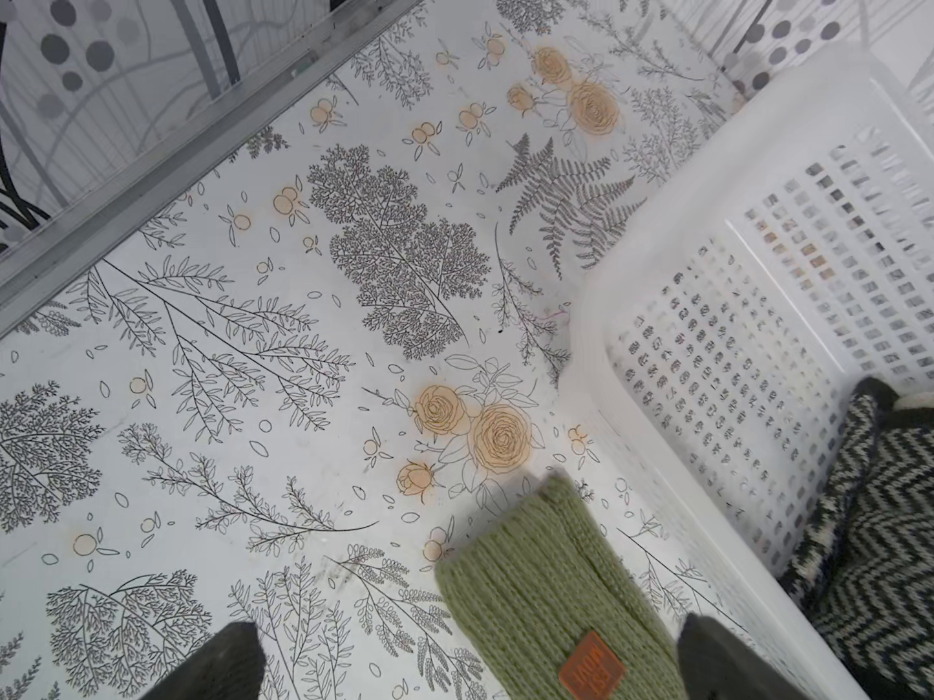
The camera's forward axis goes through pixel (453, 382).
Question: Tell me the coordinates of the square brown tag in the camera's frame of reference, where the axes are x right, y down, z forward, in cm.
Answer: 7.3, 15.1, 24.8

